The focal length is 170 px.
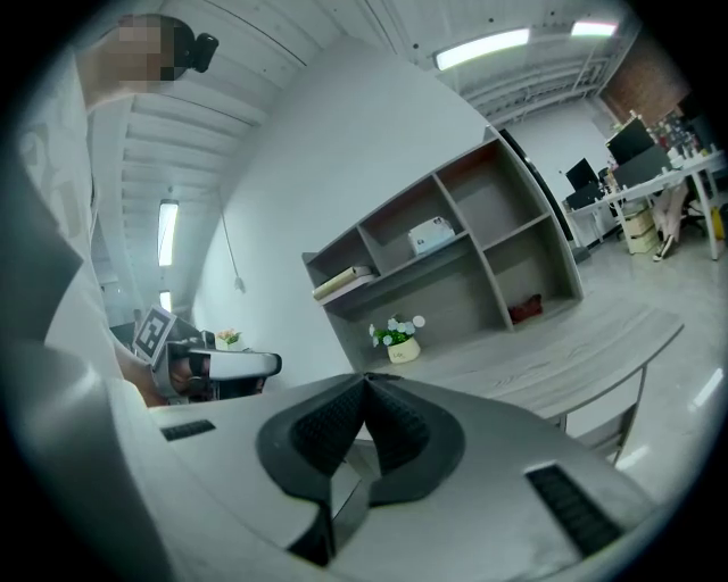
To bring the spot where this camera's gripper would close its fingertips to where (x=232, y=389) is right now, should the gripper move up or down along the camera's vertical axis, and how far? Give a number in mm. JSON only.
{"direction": "down", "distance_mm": 76}

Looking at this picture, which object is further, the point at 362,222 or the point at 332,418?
the point at 362,222

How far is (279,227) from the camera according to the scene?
3.368ft

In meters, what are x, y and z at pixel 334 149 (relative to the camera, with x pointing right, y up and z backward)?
(-0.159, 0.732, -0.757)

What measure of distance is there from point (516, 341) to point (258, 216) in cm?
159.8

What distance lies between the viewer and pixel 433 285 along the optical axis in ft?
2.10

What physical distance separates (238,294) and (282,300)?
72.7 centimetres

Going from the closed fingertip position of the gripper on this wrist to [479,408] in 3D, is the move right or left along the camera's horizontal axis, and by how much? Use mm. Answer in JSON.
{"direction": "right", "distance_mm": 52}

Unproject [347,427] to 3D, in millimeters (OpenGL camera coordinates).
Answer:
(-10, -77, -78)

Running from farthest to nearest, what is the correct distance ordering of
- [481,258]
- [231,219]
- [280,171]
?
[231,219] > [280,171] > [481,258]

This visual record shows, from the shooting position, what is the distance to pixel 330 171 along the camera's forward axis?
789 millimetres

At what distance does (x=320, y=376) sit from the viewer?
1.07 metres

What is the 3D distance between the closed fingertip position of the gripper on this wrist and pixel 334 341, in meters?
0.90

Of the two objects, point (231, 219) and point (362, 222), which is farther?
point (231, 219)

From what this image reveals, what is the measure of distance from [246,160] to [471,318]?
202.9cm

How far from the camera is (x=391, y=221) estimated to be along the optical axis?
0.68m

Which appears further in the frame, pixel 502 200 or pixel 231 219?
pixel 231 219

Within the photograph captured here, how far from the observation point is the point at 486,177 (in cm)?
48.4

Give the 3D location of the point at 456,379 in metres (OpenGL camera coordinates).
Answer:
(0.241, -0.241, -0.390)

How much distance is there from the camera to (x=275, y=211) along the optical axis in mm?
1028

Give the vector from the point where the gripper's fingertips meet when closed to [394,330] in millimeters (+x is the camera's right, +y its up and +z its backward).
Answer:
(114, -104, -510)

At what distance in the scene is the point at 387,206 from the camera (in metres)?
0.56

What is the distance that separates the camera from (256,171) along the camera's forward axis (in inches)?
43.07

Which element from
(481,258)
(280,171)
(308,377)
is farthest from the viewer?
(308,377)

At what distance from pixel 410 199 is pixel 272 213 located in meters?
0.95

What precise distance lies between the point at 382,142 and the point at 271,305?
1.24m

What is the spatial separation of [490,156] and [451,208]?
0.842 feet
